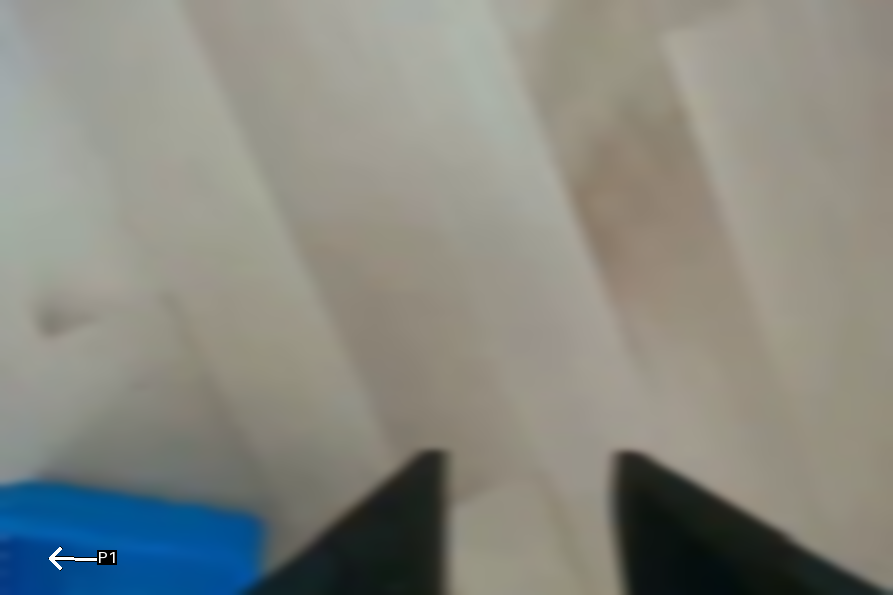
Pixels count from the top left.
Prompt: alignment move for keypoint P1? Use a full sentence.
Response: The gripper is lined up with keypoint P1 once it moves 16.1 centimetres left and 9.5 centimetres down.

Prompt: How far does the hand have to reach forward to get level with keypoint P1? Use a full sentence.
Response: Counting only the direction the gripper points, keypoint P1 is ahead of the jaw tips by 10.6 centimetres.

